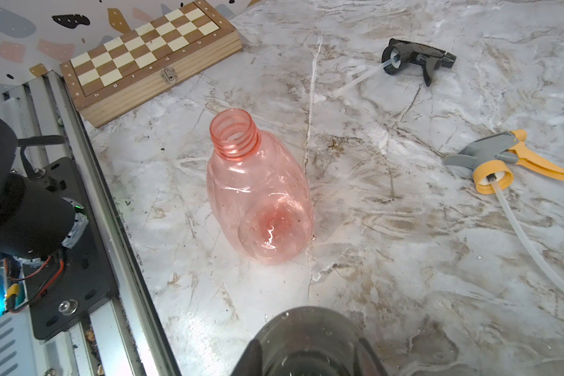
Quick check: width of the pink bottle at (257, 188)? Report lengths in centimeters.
That'd be about 7.2 centimeters.
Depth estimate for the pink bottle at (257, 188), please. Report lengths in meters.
Maybe 0.165 meters.
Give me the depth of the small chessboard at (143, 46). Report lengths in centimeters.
37.5 centimeters.
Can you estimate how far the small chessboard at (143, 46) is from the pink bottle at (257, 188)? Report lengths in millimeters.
That's roughly 369 millimeters.
